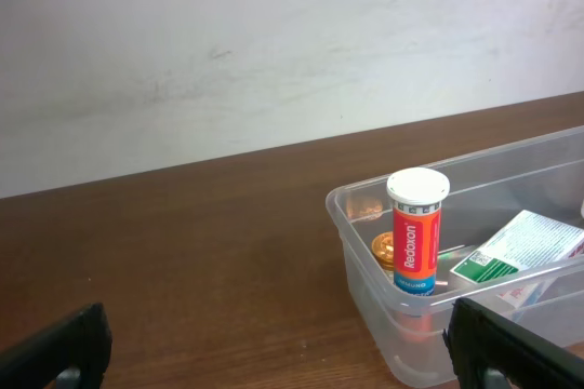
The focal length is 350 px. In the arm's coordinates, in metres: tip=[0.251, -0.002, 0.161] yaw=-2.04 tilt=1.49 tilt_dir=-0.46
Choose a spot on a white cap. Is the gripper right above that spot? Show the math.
White cap: pixel (416, 185)
Spot straight below the gripper: below the image
Gap right in the image ≈ 0.075 m
Gap up in the image ≈ 0.115 m
Image right, in the arm's axes = (cos(yaw), sin(yaw)) = (cos(-2.04), sin(-2.04)) = (-0.452, -0.892)
Image up, in the arm's axes = (-sin(yaw), cos(yaw)) = (0.892, -0.452)
Move = gap right · image right + gap up · image up = 0.075 · (-0.452, -0.892) + 0.115 · (0.892, -0.452) = (0.069, -0.119) m
Target = tip + move = (0.251, -0.002) + (0.069, -0.119) = (0.320, -0.121) m
Distance to move = √(0.069² + (-0.119)²) = 0.138 m
Lined up (within 0.02 m)? 0.138 ≥ 0.02, so no
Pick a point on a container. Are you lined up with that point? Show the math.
Container: pixel (530, 174)
Spot straight below the gripper: below the image
Gap right in the image ≈ 0.211 m
Gap up in the image ≈ 0.216 m
Image right, in the arm's axes = (cos(yaw), sin(yaw)) = (cos(-2.04), sin(-2.04)) = (-0.452, -0.892)
Image up, in the arm's axes = (-sin(yaw), cos(yaw)) = (0.892, -0.452)
Move = gap right · image right + gap up · image up = 0.211 · (-0.452, -0.892) + 0.216 · (0.892, -0.452) = (0.097, -0.286) m
Target = tip + move = (0.251, -0.002) + (0.097, -0.286) = (0.348, -0.288) m
Distance to move = √(0.097² + (-0.286)²) = 0.302 m
Lined up (within 0.02 m)? 0.302 ≥ 0.02, so no
